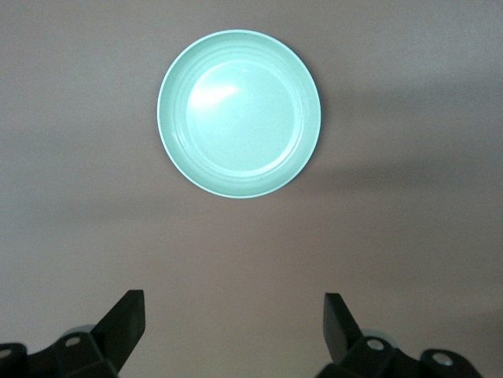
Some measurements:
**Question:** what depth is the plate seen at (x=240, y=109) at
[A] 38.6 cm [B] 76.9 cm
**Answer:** A

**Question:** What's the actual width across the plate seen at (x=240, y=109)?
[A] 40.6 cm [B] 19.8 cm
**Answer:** B

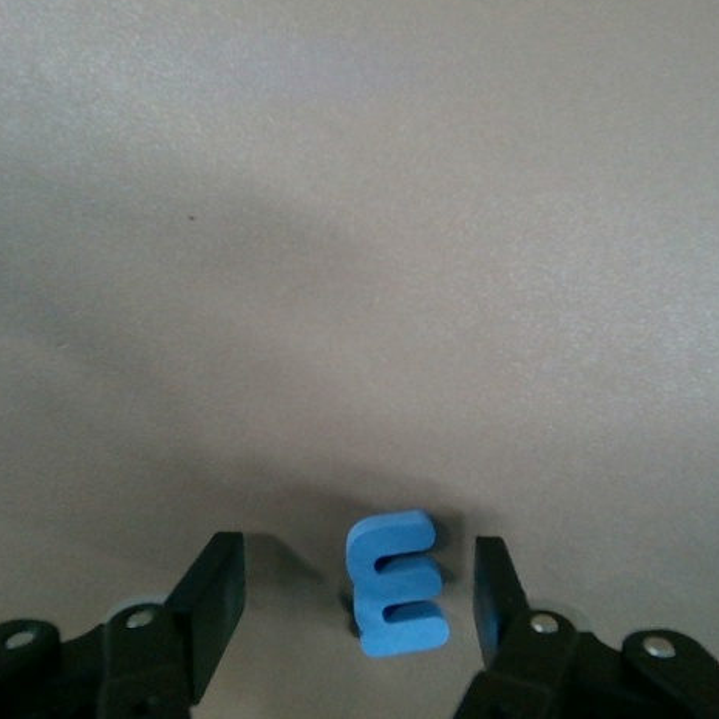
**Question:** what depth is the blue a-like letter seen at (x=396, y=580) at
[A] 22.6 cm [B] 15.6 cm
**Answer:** B

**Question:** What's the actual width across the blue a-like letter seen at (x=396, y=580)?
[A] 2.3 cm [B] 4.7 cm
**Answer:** A

